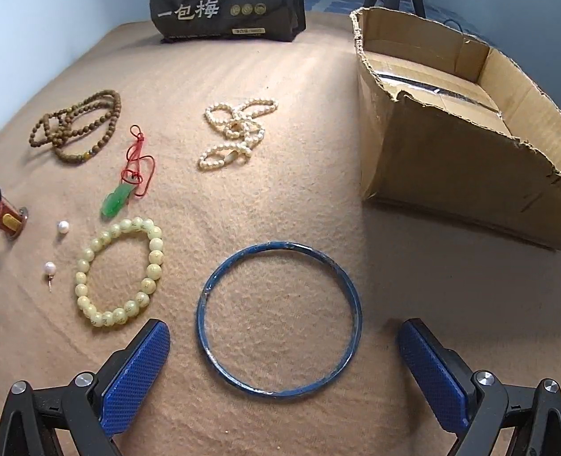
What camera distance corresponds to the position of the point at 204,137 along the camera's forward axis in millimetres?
178

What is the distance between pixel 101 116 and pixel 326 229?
0.250 metres

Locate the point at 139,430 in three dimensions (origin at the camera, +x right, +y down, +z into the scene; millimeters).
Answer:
(-62, 87, 83)

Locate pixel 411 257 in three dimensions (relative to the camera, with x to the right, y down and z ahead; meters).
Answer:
(0.065, 0.014, 0.123)

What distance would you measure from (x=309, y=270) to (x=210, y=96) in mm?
175

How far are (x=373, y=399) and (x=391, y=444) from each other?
0.075ft

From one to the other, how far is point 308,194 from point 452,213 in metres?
0.079

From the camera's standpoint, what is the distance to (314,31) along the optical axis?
32.1 cm

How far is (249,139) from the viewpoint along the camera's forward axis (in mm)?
168

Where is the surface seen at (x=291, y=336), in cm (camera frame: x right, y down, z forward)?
(0.4, 4.4, 10.6)

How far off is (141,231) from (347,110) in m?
0.165

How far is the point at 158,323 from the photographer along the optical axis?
10.0 centimetres

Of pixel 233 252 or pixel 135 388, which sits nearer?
pixel 135 388

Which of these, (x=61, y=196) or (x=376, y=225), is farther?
(x=61, y=196)

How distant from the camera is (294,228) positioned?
0.134 metres

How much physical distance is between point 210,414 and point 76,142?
253mm

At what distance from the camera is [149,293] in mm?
116

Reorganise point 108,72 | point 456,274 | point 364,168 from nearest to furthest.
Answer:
point 456,274 < point 364,168 < point 108,72

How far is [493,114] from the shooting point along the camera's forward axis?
0.197 metres

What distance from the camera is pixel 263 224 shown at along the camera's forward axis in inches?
5.36

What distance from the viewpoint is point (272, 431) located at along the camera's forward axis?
0.085m

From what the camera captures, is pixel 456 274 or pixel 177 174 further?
pixel 177 174

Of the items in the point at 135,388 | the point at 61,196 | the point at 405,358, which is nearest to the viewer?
the point at 135,388
